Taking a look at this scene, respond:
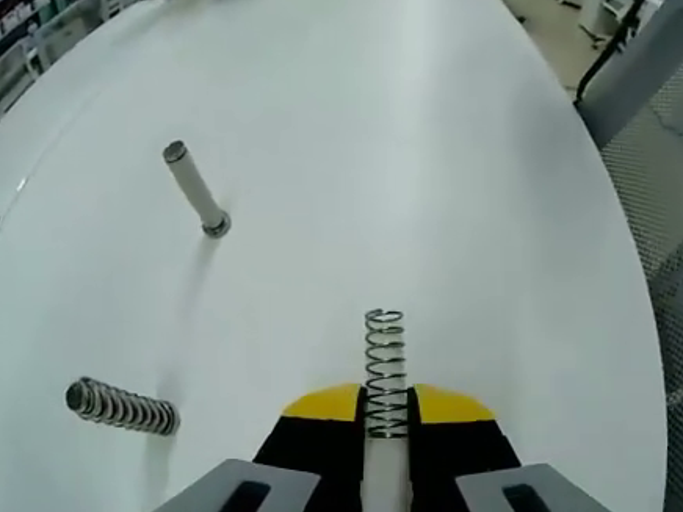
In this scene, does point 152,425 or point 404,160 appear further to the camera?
point 404,160

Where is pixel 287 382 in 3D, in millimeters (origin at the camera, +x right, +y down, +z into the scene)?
(-24, 53, 132)

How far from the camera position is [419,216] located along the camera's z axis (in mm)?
168

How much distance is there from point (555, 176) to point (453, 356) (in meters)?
0.14

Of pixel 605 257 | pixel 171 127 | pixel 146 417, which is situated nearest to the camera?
pixel 146 417

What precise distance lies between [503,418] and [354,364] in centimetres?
6.7

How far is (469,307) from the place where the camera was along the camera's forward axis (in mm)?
140

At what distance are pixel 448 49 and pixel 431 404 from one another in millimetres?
317

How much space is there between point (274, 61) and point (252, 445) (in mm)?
309

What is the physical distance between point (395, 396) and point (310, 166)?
0.14 meters

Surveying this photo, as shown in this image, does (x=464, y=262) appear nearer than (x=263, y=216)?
Yes

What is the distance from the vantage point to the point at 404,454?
11.2cm

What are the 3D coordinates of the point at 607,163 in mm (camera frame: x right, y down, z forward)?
(211, -73, 195)

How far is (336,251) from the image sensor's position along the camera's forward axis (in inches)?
6.38

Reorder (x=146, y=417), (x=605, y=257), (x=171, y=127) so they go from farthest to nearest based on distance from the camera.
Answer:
(x=171, y=127), (x=605, y=257), (x=146, y=417)

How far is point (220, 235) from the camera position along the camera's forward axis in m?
0.17

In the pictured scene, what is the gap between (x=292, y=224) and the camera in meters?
0.17

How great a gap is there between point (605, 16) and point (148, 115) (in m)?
3.48

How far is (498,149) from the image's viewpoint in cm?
18.9

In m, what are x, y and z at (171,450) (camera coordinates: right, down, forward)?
(-0.081, 0.088, 0.118)

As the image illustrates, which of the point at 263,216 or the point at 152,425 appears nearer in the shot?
the point at 152,425

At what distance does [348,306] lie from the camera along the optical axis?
0.482 ft

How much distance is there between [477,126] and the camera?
0.664ft
